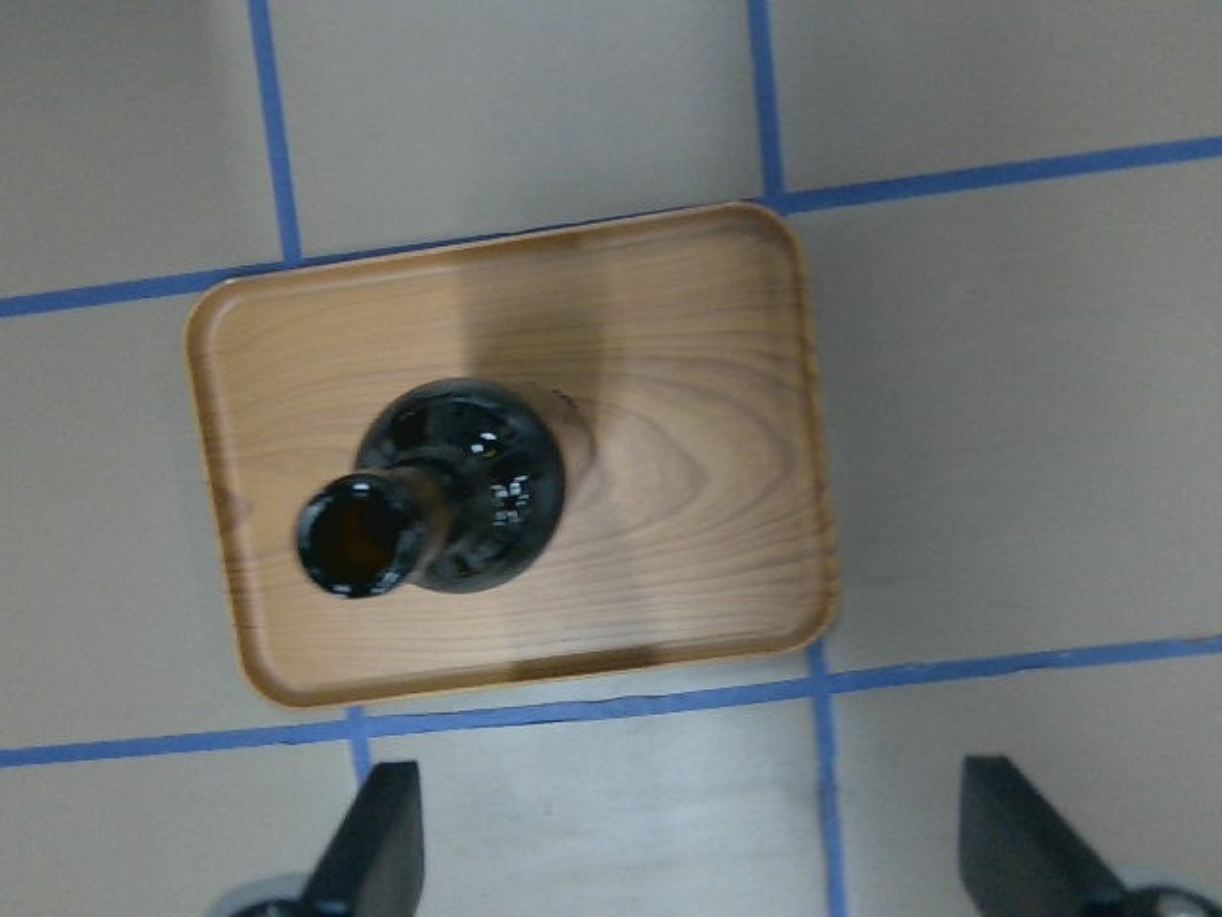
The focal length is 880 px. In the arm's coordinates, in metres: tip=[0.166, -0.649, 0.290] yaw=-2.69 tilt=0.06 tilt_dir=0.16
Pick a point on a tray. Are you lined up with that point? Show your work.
Tray: pixel (690, 553)
Where the gripper would land: (676, 524)
Offset right in the image ≈ 0.007 m
Offset up in the image ≈ -0.015 m
Image right, in the arm's axes = (cos(yaw), sin(yaw)) = (cos(-2.69), sin(-2.69)) = (-0.900, -0.436)
Image up, in the arm's axes = (-sin(yaw), cos(yaw)) = (0.436, -0.900)
Move = offset right * image right + offset up * image up = 0.007 * (-0.900, -0.436) + (-0.015) * (0.436, -0.900) = (-0.013, 0.010) m
Goal = tip + move = (0.166, -0.649) + (-0.013, 0.010) = (0.153, -0.639) m
Distance to move = sqrt((-0.013)^2 + 0.010^2) = 0.016 m
Lined up (within 0.02 m)? 0.016 < 0.02, so yes
